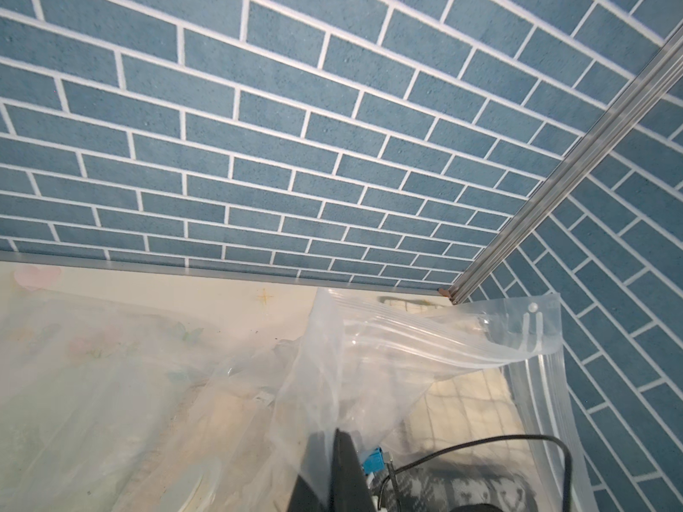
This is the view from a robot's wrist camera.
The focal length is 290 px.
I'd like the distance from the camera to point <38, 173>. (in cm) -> About 36.3 cm.
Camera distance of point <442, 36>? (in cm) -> It's 36.3 cm away.
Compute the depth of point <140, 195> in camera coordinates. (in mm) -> The depth is 410 mm.
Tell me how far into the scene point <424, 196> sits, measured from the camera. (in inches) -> I'd estimate 20.6 in.
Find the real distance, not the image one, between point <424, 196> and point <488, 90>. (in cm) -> It's about 16.6 cm.
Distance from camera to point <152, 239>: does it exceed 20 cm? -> Yes
